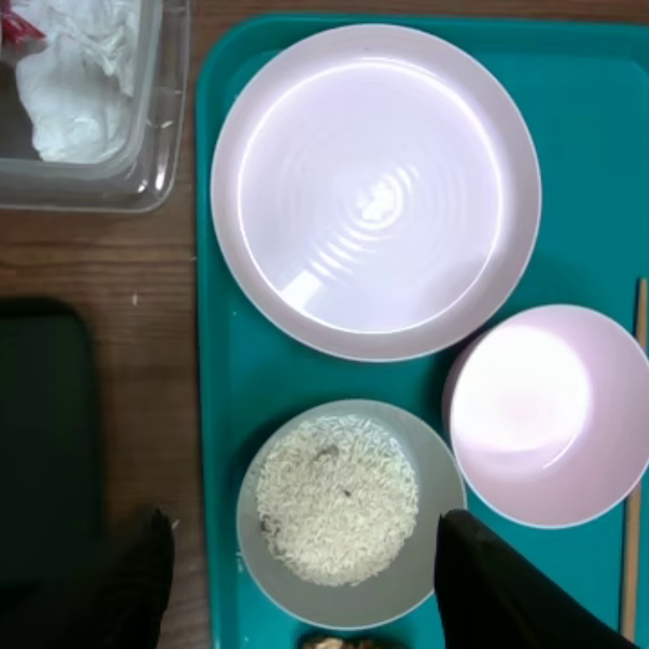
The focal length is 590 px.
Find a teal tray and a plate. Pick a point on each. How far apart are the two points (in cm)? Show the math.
Teal tray: pixel (599, 80), depth ~ 35.7 cm
Plate: pixel (379, 172), depth ~ 33.9 cm
Difference in the image plane ~ 15.1 cm
Depth difference = 35.7 - 33.9 = 1.8 cm
Distance = sqrt(difference in the image plane**2 + depth difference**2) = sqrt(15.1**2 + 1.8**2) = 15.2 cm
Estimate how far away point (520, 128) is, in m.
0.328
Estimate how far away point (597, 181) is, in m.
0.360
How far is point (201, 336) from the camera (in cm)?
32.4
